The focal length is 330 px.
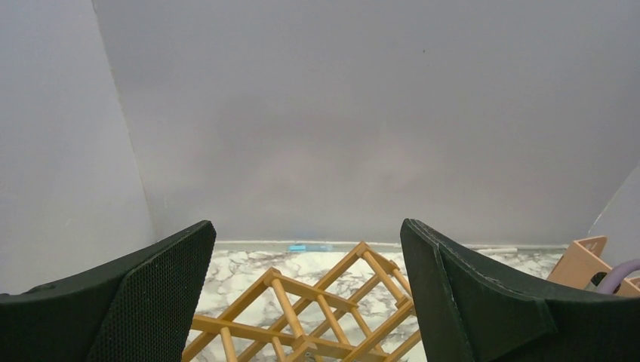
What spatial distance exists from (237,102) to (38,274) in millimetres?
412

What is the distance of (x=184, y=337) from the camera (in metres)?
0.115

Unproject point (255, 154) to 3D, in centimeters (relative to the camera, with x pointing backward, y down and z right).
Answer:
(-71.4, -6.5, -14.7)

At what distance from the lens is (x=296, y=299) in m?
0.685

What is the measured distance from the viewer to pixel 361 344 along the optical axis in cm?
43.9

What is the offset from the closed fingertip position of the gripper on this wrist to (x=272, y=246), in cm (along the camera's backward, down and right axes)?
(-68.2, 13.9, -12.2)

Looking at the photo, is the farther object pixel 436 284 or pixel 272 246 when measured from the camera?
pixel 272 246

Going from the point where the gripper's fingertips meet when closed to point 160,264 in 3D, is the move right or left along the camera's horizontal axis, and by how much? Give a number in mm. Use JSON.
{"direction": "left", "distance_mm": 41}

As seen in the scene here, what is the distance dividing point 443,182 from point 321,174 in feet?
0.982

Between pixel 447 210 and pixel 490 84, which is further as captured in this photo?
pixel 447 210

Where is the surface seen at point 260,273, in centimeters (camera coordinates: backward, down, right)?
(-75.7, 20.5, -14.4)

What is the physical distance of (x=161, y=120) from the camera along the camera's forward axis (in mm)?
653

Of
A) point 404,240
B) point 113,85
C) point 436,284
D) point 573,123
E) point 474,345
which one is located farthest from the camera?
point 573,123

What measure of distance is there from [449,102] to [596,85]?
0.317 meters

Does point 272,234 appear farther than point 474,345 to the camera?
Yes

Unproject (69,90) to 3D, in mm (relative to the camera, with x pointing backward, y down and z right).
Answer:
(-480, -141, -377)

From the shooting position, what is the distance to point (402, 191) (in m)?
0.799

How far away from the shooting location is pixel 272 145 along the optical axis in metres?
0.704

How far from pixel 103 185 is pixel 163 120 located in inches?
6.60

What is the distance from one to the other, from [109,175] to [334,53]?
1.551 feet

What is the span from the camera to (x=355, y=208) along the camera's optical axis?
2.684 ft

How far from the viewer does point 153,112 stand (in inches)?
25.31

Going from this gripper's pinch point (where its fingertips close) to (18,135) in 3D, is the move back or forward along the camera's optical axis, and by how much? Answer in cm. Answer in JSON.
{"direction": "forward", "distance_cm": 24.2}

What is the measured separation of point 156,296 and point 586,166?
100.2 centimetres

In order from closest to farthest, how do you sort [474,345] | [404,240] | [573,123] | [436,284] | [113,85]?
1. [474,345]
2. [436,284]
3. [404,240]
4. [113,85]
5. [573,123]

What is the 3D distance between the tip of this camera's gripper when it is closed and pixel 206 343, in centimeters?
42.2

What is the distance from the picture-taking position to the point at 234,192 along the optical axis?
0.764m
